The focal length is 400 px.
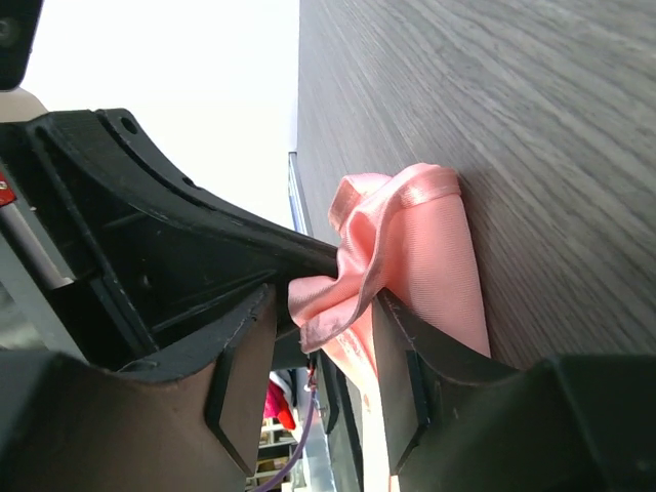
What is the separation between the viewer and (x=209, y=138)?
597 millimetres

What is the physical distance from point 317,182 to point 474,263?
30.1 cm

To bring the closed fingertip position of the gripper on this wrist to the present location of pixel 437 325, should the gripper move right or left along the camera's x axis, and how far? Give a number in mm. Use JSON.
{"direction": "right", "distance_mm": 35}

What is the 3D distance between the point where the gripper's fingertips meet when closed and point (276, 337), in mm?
27

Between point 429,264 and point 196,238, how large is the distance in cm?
8.0

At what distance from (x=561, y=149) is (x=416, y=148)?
0.254ft

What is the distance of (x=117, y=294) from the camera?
0.439 ft

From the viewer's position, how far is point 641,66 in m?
0.066

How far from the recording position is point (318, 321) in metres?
0.141

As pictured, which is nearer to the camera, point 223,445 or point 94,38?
point 223,445

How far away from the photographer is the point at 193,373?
6.4 centimetres

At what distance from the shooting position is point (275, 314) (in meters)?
0.148

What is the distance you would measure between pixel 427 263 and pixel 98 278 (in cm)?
10.7

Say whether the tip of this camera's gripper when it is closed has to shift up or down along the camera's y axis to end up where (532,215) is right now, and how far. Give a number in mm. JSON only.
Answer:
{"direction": "up", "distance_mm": 25}

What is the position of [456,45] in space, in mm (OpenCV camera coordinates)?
(39, -61, 122)

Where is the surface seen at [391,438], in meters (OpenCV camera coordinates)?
(0.016, 0.051, 0.106)

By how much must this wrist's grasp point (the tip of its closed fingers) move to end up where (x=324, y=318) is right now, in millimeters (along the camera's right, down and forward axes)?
(1, 7, -10)

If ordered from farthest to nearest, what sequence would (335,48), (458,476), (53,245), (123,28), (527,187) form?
(123,28) > (335,48) > (53,245) > (527,187) > (458,476)

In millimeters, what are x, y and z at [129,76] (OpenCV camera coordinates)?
(-257, -217, 511)

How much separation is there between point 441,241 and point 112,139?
11.7 cm

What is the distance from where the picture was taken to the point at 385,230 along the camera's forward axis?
0.406 feet

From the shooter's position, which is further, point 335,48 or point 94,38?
point 94,38

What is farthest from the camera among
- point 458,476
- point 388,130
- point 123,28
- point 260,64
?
point 260,64

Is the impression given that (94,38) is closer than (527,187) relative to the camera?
No

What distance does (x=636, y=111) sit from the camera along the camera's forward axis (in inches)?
2.64

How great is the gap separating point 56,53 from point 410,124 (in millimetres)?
511

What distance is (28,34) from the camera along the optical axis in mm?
144
